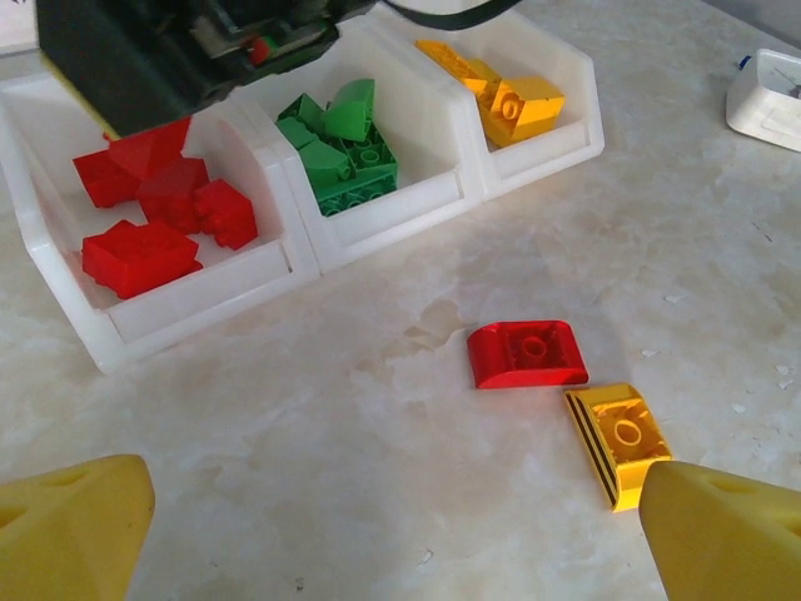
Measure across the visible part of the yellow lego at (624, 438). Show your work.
True size ~ 3.7 cm
Opposite edges: (588, 455), (656, 424)
Apparent size = sqrt((656 - 588)**2 + (455 - 424)**2) = 75 px
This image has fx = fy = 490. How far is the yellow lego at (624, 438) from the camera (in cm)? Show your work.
Depth = focal length * true size / apparent size = 490 * 3.7 / 75 = 24.2 cm
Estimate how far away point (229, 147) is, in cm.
29.2
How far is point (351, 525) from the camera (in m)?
0.228
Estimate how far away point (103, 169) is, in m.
0.320
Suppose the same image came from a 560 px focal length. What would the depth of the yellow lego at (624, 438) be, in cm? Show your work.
Depth = focal length * true size / apparent size = 560 * 3.7 / 75 = 27.6 cm
